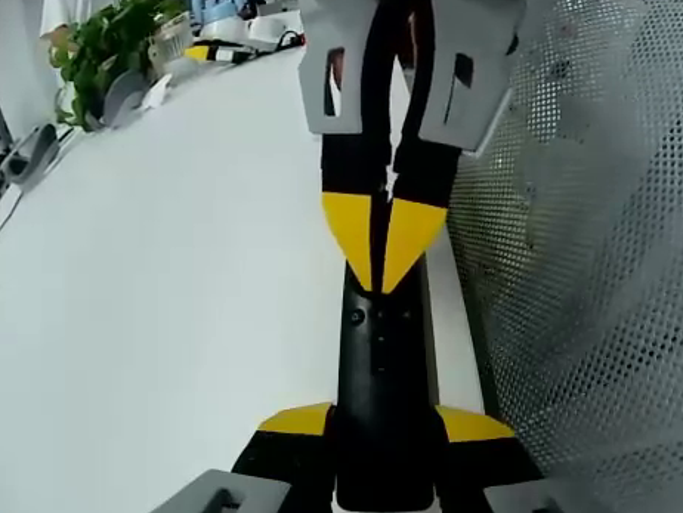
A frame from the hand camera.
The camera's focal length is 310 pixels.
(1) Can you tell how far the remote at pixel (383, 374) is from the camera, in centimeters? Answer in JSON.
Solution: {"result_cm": 11.9}
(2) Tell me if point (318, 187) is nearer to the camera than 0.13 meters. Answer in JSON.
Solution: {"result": false}
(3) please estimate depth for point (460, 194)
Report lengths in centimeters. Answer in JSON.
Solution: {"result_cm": 19.8}
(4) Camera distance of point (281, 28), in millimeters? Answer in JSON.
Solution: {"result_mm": 486}
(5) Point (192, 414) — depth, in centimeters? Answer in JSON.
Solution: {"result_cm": 13.0}
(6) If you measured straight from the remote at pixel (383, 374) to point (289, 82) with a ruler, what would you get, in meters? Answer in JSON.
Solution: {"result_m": 0.398}
